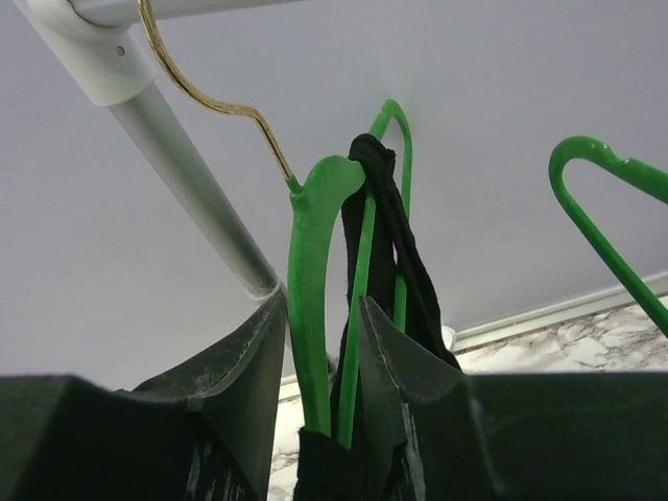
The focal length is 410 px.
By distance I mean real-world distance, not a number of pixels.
Distance, point x=449, y=68 to point x=145, y=474? No need to be exact.
=> 34 cm
What depth does the camera see point x=112, y=154 at? No need to be exact.
=> 32 cm
What's the difference between how far point x=203, y=217 is and how far point x=145, y=474 is from the camera? No need to be exact.
=> 14 cm
Tell me the distance from the viewpoint to point x=395, y=187. No need to be exact.
=> 24 cm
What's the straight distance from point x=203, y=217 over to point x=395, y=187? No need to be exact.
=> 11 cm
What's the camera's distance to point x=207, y=289? No need to be exact.
=> 46 cm
Not the pixel distance, the real one: how far is point x=617, y=362 from point x=207, y=289? No need to be exact.
=> 51 cm
Does the camera see point x=449, y=68 from a shorter distance than point x=617, y=362?
=> Yes
